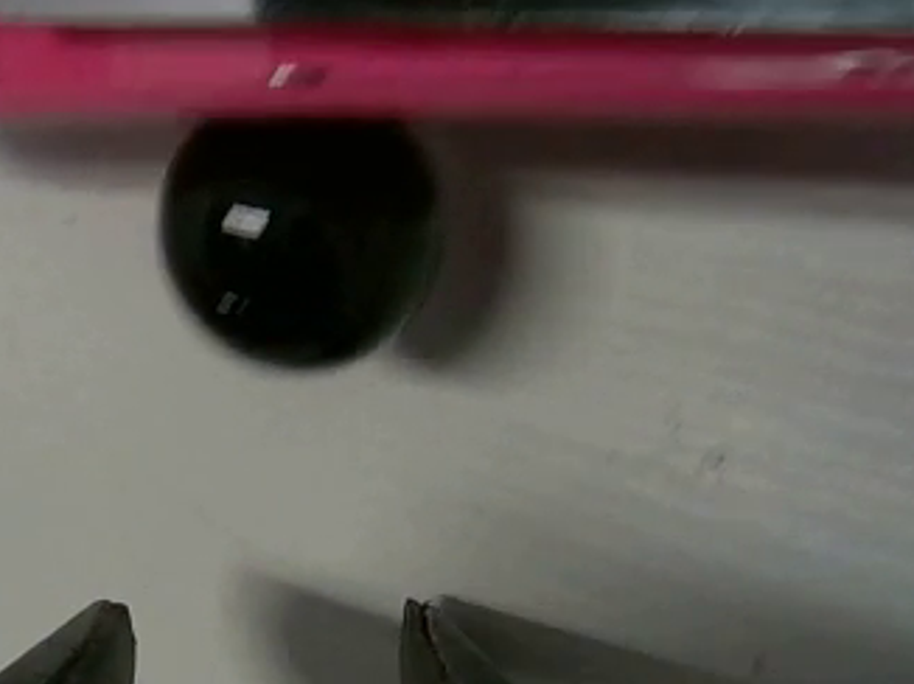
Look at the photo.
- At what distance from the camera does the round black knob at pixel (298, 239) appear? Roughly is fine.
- approx. 11 cm
